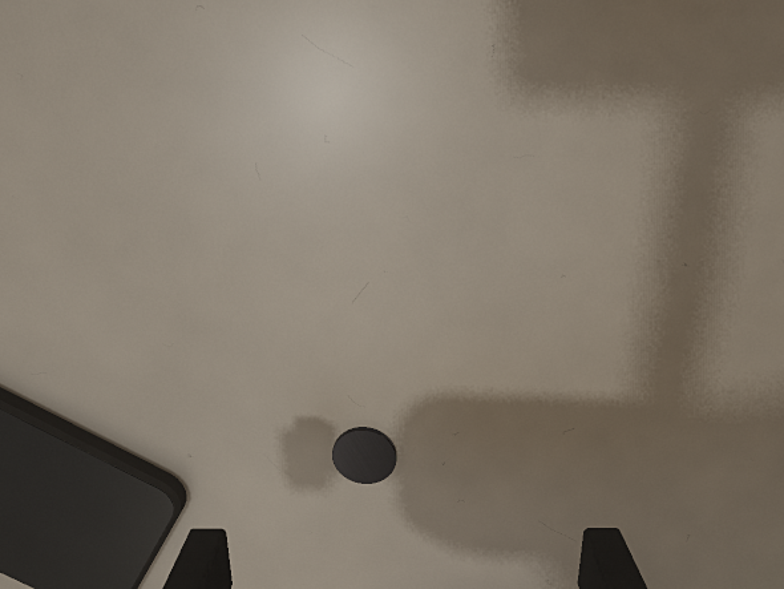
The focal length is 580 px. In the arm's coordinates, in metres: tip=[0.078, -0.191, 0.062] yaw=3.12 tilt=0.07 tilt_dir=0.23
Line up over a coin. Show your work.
Coin: at (364, 455)
Spot straight below the gripper: (416, 425)
Offset right in the image ≈ -0.018 m
Offset up in the image ≈ -0.011 m
Image right, in the arm's axes = (cos(yaw), sin(yaw)) = (cos(3.12), sin(3.12)) = (-1.000, 0.022)
Image up, in the arm's axes = (-sin(yaw), cos(yaw)) = (-0.022, -1.000)
Move = offset right · image right + offset up · image up = -0.018 · (-1.000, 0.022) + (-0.011) · (-0.022, -1.000) = (0.018, 0.011) m
Target = tip + move = (0.078, -0.191) + (0.018, 0.011) = (0.096, -0.180) m
Length of the move = √(0.018² + 0.011²) = 0.021 m
Already lined up (within 0.02 m)? 0.021 ≥ 0.02, so no
